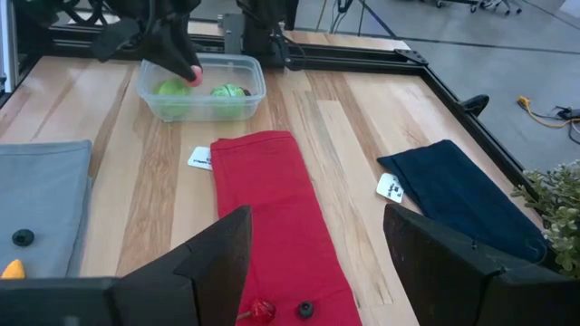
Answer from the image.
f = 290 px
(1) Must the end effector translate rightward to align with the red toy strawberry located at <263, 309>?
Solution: no
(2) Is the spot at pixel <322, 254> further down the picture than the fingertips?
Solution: Yes.
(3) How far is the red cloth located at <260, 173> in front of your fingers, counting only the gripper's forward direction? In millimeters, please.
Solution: Estimated 248 millimeters.
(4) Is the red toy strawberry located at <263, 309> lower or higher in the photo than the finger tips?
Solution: The red toy strawberry located at <263, 309> is lower in the photo.
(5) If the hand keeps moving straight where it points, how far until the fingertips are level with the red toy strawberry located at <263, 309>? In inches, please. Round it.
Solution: About 4 inches, forward only.
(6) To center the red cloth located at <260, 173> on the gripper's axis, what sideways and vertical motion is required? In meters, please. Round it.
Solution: It's 0.05 meters to the left and 0.09 meters down in the gripper's frame.
